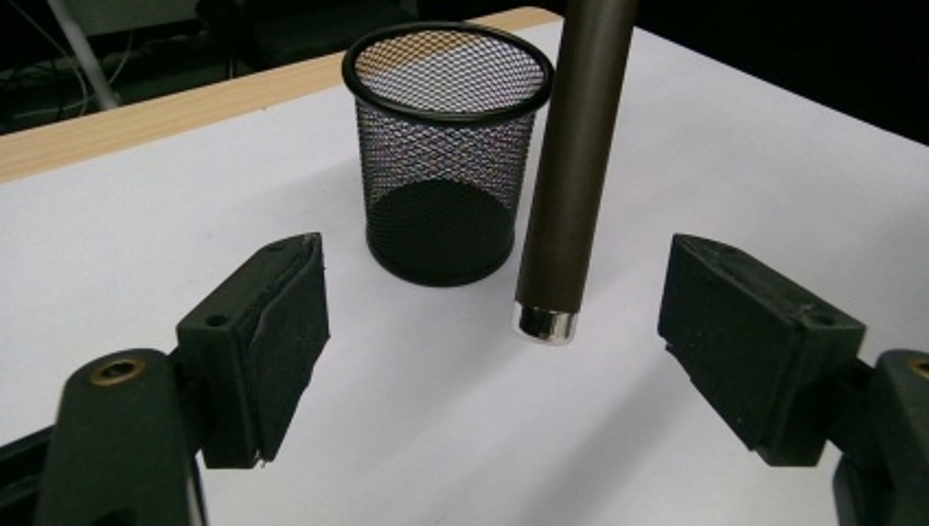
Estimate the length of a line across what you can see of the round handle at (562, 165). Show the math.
Physical size ≈ 1.7 cm
Edge pixels: (540, 162), (605, 173)
Size in the image = √((605 − 540)² + (173 − 162)²) = 66 px
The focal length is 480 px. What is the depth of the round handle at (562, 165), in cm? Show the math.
Distance = focal length × physical size ÷ size in the image = 480 × 1.7 ÷ 66 = 12.4 cm
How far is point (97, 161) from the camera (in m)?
0.30
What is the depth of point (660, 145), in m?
0.35
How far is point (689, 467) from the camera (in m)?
0.19
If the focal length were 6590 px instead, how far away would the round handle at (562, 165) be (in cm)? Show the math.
Distance = focal length × physical size ÷ size in the image = 6590 × 1.7 ÷ 66 = 169.7 cm
